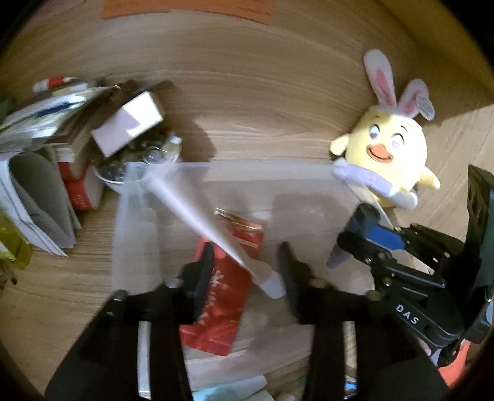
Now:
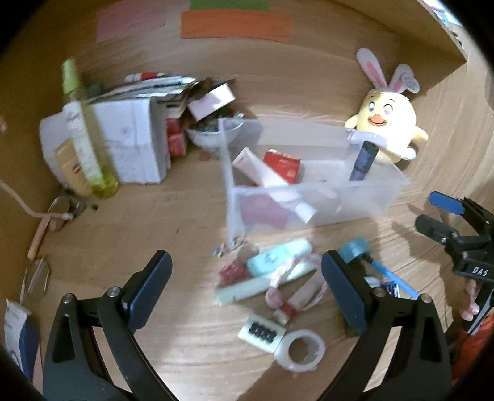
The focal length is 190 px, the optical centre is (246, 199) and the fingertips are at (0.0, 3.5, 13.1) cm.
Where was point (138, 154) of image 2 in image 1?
[18, 228]
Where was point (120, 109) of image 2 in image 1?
out of view
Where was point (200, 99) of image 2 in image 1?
[108, 123]
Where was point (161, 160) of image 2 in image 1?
[62, 223]
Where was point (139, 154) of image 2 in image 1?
[19, 228]
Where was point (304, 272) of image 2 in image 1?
out of view
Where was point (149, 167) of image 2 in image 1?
[38, 241]
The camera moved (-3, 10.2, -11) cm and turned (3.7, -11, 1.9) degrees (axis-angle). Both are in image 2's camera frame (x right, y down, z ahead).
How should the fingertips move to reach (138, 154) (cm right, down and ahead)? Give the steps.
Match in image 1: (18, 228)
Lens distortion: too large to triangulate
Depth by eye ≈ 22.6 cm
Right of the camera ≈ -14.9 cm
Down from the camera ≈ -6.3 cm
From the fingertips = (right, down, depth) - fingertips = (-14.9, -6.3, 22.6) - (0.0, 3.5, 13.1) = (-14.9, -9.8, 9.5) cm
Between the fingers? no
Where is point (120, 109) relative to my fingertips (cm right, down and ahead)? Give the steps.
Match in image 1: out of view, so can't triangulate
Depth by eye ≈ 17.9 cm
Right of the camera ≈ -15.8 cm
Down from the camera ≈ -11.3 cm
From the fingertips = (right, down, depth) - fingertips = (-15.8, -11.3, 17.9) - (0.0, 3.5, 13.1) = (-15.8, -14.8, 4.8) cm
Between the fingers? no
